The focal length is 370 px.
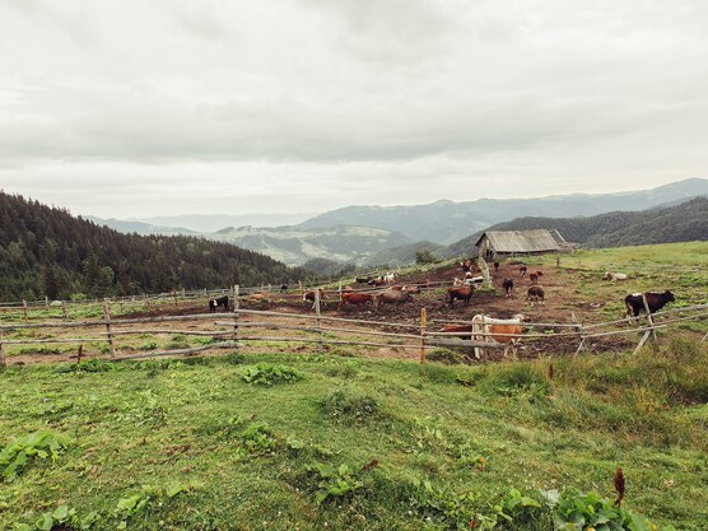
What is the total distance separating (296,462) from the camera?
17.1 feet

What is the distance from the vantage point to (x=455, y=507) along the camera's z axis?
15.1 ft

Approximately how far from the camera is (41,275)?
223ft

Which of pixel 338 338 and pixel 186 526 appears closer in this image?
pixel 186 526

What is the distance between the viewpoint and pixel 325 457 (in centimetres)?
535

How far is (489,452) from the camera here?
19.3 feet

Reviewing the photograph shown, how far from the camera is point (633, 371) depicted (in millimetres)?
8997

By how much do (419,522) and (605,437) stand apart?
4363mm

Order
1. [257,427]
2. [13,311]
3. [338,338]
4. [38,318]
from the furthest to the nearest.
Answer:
[13,311], [38,318], [338,338], [257,427]

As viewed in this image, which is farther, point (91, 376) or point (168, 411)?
point (91, 376)

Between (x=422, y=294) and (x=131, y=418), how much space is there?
2218 cm

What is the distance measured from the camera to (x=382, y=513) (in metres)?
4.45

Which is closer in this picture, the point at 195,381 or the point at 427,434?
the point at 427,434

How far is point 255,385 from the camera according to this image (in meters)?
8.22

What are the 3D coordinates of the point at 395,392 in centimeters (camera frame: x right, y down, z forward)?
(92, 283, 818)

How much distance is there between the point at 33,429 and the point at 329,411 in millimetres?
5140

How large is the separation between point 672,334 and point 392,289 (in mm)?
14542

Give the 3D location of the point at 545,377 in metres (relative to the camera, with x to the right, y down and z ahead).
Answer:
(4.74, 2.78, 9.20)

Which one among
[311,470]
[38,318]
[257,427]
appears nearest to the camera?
[311,470]

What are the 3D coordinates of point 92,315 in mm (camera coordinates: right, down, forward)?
(-19891, 3810, 27688)

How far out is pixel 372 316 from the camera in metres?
20.8

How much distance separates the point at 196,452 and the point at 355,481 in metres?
2.50

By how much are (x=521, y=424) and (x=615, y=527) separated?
3705mm
